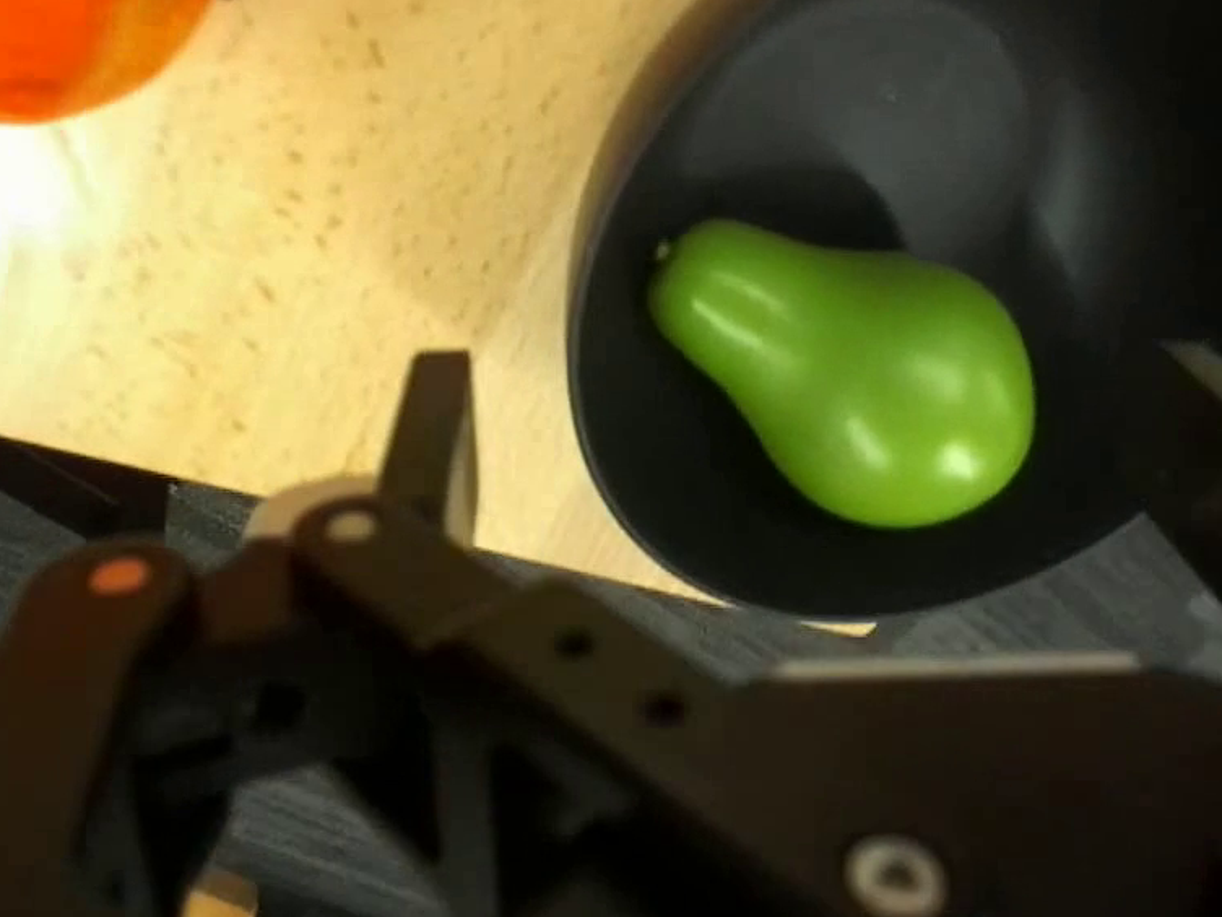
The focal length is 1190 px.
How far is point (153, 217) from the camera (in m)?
0.26
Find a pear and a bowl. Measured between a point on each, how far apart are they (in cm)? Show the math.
Pear: pixel (868, 392), depth ~ 26.1 cm
Bowl: pixel (1136, 43), depth ~ 26.8 cm
Difference across the image ~ 10.0 cm
Depth difference = 26.8 - 26.1 = 0.7 cm
Total distance = sqrt(difference across the image**2 + depth difference**2) = sqrt(10.0**2 + 0.7**2) = 10.0 cm
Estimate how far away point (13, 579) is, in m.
1.36
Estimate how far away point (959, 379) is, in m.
0.26
